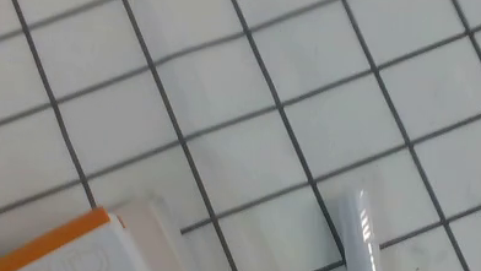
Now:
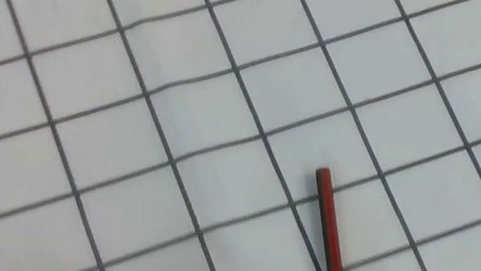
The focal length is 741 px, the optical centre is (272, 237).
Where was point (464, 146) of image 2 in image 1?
[466, 33]
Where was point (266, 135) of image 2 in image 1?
[251, 32]
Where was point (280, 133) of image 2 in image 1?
[265, 28]
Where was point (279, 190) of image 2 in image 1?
[265, 91]
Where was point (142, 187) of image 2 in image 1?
[122, 94]
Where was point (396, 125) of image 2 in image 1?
[392, 13]
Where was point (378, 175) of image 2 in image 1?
[371, 70]
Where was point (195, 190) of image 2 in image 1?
[177, 96]
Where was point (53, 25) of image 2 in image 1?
out of view
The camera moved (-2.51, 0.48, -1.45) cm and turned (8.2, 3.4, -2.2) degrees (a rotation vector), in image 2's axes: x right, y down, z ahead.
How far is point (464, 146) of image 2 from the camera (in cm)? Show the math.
Same point in image 1: (466, 33)
Lens distortion: small
With the camera's turn undone = (466, 33) rotated by (-8.2, -3.4, 2.2) degrees = (420, 152)
Parallax in x = 420 - 464 = -44 px
Pixels from centre = 420 - 272 = 148 px
Depth = (focal length * move right - pixels from centre * move ahead) / parallax = (741 * (-2.51) - 148 * (-1.45)) / (-44) = (-1859.91 - (-214.6)) / (-44) = -1645.31 / (-44) = 37.4 cm
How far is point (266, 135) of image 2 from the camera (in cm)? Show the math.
Same point in image 1: (251, 32)
Lens distortion: small
With the camera's turn undone = (251, 32) rotated by (-8.2, -3.4, 2.2) degrees = (214, 141)
Parallax in x = 214 - 266 = -52 px
Pixels from centre = 214 - 272 = -58 px
Depth = (focal length * move right - pixels from centre * move ahead) / parallax = (741 * (-2.51) - (-58) * (-1.45)) / (-52) = (-1859.91 - 84.1) / (-52) = -1944.01 / (-52) = 37.4 cm
